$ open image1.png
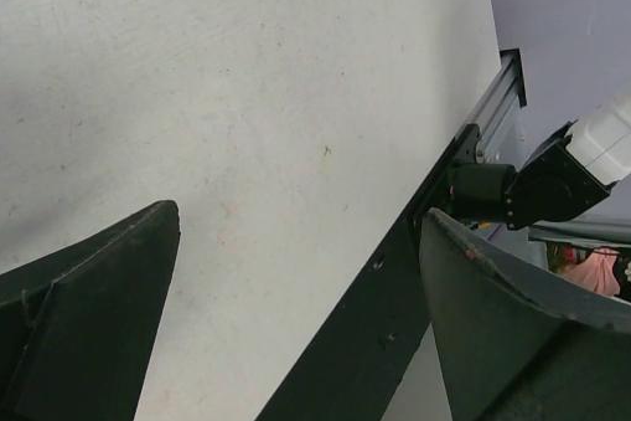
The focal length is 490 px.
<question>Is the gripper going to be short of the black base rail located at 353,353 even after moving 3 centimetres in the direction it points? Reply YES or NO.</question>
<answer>YES</answer>
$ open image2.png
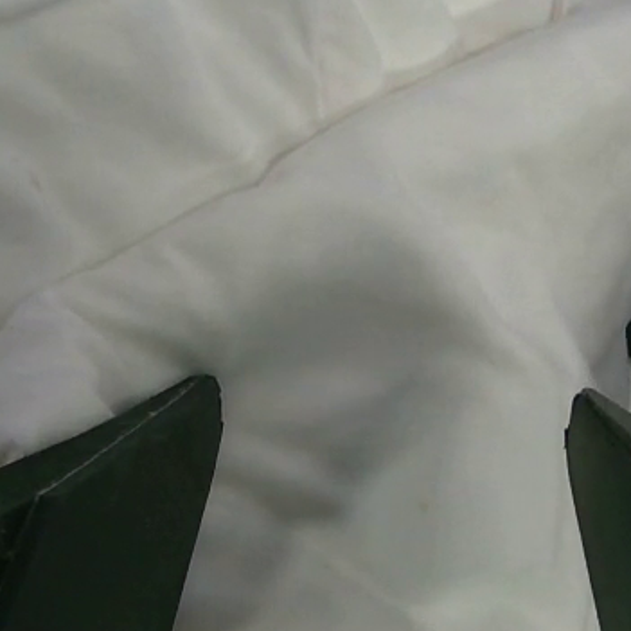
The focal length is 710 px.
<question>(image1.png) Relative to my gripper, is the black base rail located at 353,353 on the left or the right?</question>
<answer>right</answer>
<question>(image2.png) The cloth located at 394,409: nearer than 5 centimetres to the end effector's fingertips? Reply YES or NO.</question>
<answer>YES</answer>
